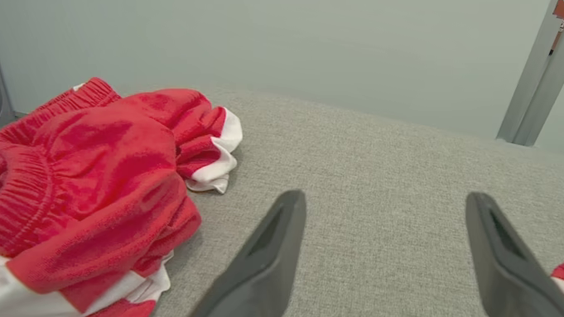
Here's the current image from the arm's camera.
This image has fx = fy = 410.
depth to pixel <508, 158>: 36.5 centimeters.
camera range to pixel <331, 208>: 27.4 centimeters.
pixel <460, 152> depth (from camera): 36.2 centimeters.
camera range to pixel <398, 257>: 23.7 centimeters.
distance from camera to pixel <138, 66>: 82.5 centimeters.
dist pixel <508, 158> to pixel <138, 66>: 68.3 centimeters.
camera depth of pixel <352, 204>: 27.9 centimeters.
